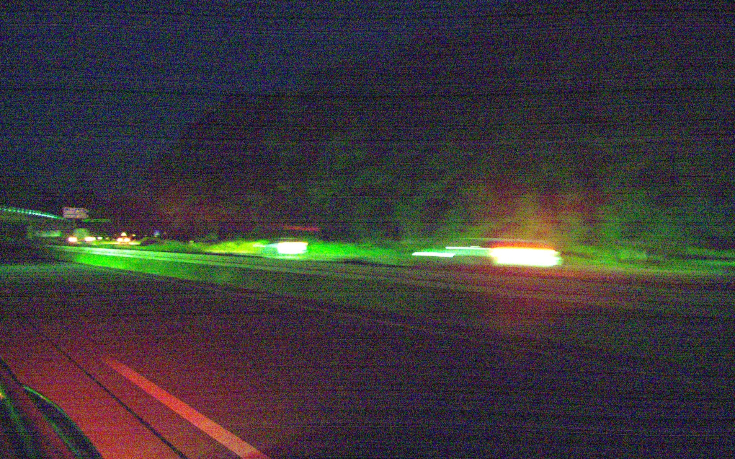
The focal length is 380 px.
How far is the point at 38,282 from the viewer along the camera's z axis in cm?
1201

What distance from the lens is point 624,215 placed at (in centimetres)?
2203

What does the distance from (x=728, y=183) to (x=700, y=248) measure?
325 inches

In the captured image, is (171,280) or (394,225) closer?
(171,280)

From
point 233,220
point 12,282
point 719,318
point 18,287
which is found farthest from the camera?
point 233,220

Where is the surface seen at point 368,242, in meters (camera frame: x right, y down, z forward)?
(0.57, 1.12, 31.13)

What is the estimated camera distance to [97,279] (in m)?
12.7

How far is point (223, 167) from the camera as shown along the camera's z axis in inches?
1727

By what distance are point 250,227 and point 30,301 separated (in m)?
39.8

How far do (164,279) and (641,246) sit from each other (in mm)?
23138

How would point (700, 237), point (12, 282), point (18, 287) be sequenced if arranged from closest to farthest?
1. point (18, 287)
2. point (12, 282)
3. point (700, 237)

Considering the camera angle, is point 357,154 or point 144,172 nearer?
point 357,154

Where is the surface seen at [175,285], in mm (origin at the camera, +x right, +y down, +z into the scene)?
(-5248, 1578, 10753)

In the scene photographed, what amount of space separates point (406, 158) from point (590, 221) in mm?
12643

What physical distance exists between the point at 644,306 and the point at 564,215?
23.9m

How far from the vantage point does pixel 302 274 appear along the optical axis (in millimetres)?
9691

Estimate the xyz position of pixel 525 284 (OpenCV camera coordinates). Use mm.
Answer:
(2476, 833, 5781)

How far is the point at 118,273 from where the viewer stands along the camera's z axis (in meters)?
14.5

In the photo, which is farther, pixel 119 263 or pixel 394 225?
pixel 394 225

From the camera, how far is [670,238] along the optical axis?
19.7m

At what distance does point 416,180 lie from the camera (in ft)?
92.2

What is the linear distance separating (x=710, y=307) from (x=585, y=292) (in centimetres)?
126

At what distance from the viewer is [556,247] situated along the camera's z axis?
43.4ft
